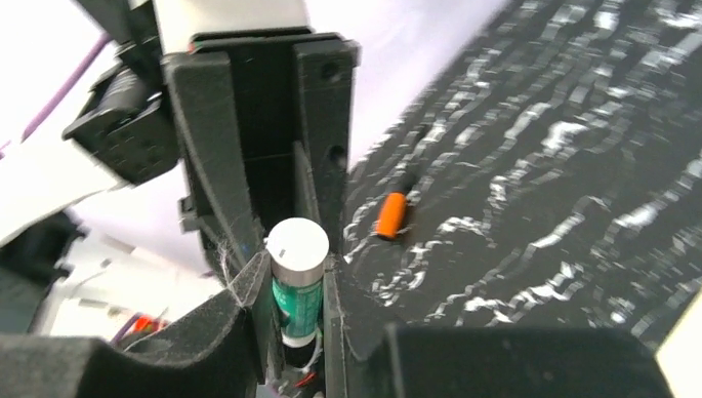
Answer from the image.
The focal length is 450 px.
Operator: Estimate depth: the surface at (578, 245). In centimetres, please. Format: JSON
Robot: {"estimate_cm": 40.3}
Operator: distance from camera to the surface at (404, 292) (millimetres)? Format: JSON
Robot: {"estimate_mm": 535}
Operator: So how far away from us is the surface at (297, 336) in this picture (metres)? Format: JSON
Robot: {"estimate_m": 0.170}
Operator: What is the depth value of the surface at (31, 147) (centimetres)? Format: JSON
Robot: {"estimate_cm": 29.5}
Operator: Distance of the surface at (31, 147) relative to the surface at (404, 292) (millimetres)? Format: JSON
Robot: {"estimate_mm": 402}
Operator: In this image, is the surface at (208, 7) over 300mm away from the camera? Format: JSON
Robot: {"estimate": false}
